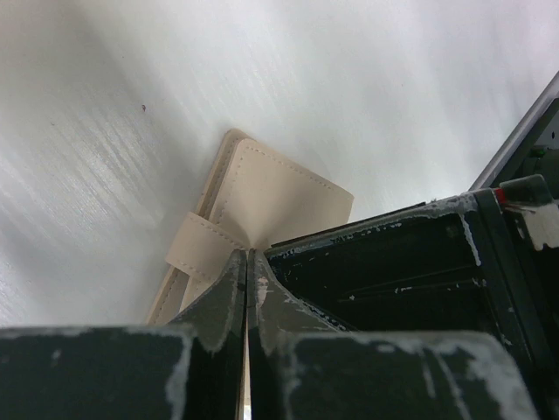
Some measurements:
Of the spot at <555, 181> and the spot at <345, 160>, the more distant from the viewpoint is the spot at <555, 181>.
The nearer to the camera, of the spot at <243, 185> and the spot at <523, 316>, is the spot at <523, 316>.
The depth of the spot at <480, 78> is 12 in.
From the camera's viewpoint, the closer of the spot at <217, 306> and the spot at <452, 65> is the spot at <217, 306>.
Measured point to point, the spot at <452, 65> and the spot at <217, 306> are 10 in apart.
